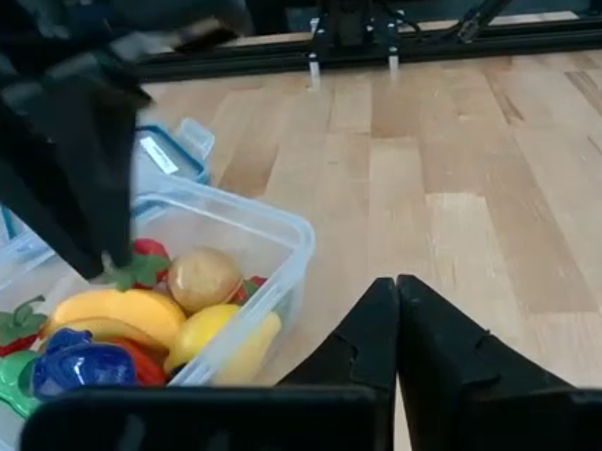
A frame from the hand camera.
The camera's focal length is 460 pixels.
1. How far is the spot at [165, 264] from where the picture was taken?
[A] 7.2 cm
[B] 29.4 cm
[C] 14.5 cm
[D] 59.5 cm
B
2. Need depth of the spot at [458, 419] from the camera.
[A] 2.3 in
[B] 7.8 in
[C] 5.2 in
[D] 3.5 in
A
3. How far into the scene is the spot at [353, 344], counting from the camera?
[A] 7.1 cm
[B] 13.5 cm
A
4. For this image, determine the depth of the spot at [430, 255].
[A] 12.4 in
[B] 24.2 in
A
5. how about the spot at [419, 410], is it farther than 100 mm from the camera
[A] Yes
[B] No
B
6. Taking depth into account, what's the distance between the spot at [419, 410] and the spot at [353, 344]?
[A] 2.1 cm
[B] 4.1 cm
A
